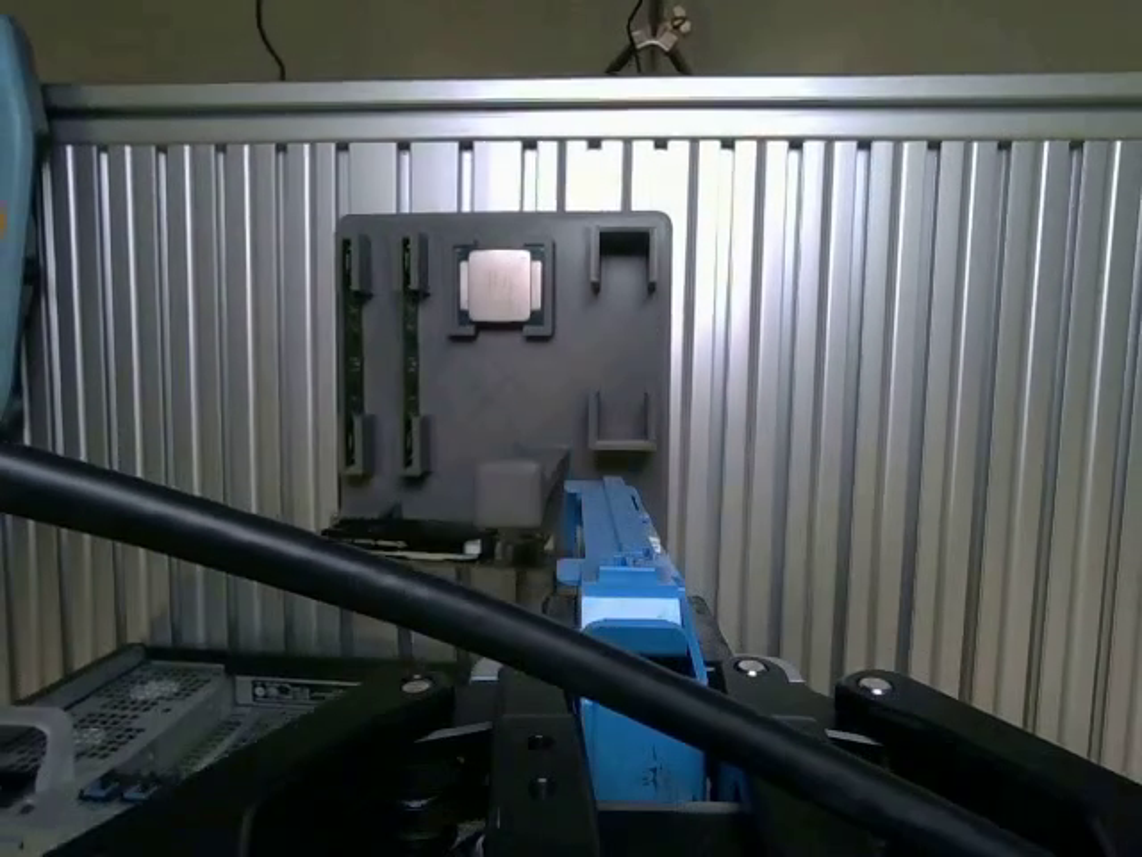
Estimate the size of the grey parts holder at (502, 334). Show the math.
True span ≈ 20.0 cm
Edge pixels: (341, 370), (668, 370)
Apparent span = 668 − 341 = 327 px
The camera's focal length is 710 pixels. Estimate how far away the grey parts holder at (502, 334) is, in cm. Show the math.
Distance from the camera = focal length × true span / apparent span = 710 × 20.0 / 327 = 43.4 cm
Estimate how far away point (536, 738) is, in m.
0.088
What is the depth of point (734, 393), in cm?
43.2
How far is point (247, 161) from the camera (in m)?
0.444
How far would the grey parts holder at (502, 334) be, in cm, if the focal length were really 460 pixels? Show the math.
Distance from the camera = focal length × true span / apparent span = 460 × 20.0 / 327 = 28.1 cm
